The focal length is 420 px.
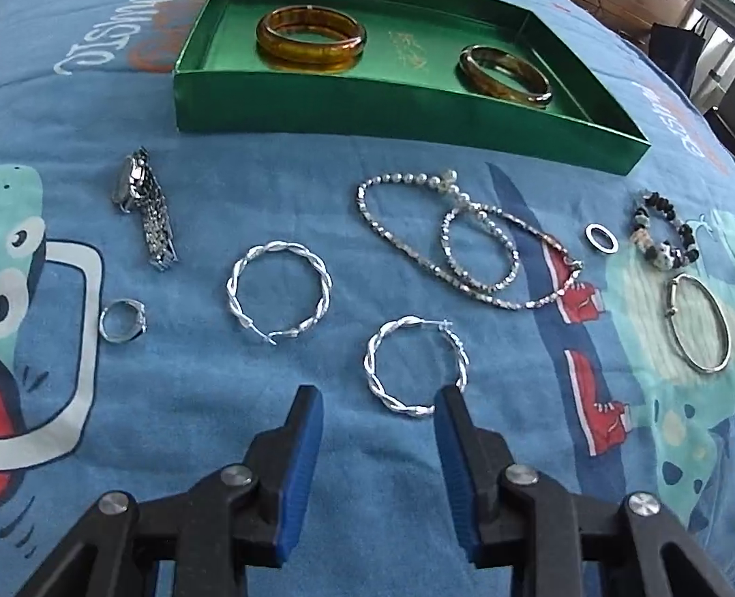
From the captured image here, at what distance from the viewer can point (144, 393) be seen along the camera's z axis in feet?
0.431

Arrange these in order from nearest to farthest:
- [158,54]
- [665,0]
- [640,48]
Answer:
1. [158,54]
2. [665,0]
3. [640,48]

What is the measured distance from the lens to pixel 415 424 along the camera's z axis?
0.472 feet

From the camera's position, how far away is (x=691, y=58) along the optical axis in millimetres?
1111

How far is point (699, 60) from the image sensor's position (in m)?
1.186

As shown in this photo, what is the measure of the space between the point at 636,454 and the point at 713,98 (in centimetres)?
203.7

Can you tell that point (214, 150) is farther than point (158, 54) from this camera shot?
No

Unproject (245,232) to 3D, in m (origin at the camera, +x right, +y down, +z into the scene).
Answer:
(-0.051, -0.027, 0.168)

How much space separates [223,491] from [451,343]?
0.363 feet

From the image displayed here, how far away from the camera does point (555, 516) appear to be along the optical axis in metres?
0.063

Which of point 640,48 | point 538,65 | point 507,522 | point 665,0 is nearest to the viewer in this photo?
point 507,522

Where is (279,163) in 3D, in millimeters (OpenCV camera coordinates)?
(-42, -63, 187)

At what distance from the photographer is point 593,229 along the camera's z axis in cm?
21.2

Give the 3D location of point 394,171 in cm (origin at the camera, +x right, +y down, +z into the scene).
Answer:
(1.3, -6.2, 19.8)

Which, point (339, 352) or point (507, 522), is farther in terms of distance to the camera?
point (339, 352)

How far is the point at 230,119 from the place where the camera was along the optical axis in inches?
7.27

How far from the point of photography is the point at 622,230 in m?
0.222

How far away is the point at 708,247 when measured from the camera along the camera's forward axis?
0.797 ft

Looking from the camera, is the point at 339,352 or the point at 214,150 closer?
the point at 339,352

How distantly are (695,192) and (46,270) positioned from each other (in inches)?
18.11

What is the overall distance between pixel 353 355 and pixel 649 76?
0.631m

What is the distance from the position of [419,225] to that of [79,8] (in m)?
0.385

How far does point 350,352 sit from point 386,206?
71mm
